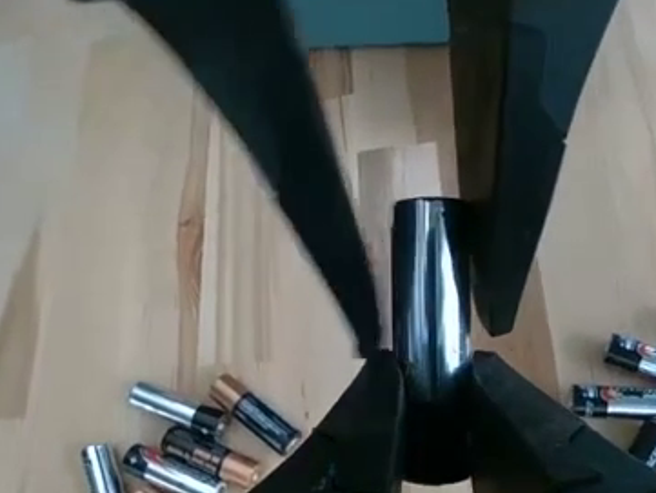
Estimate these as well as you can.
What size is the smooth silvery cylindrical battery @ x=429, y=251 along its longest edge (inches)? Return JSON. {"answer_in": 1.8}
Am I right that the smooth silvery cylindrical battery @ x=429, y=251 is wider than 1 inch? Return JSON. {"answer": false}
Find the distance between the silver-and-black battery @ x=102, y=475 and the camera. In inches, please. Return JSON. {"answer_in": 10.8}
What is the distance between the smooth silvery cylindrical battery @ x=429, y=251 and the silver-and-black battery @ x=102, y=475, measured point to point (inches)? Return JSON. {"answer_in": 9.6}
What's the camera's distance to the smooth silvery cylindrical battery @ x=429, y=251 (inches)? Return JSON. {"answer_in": 3.9}
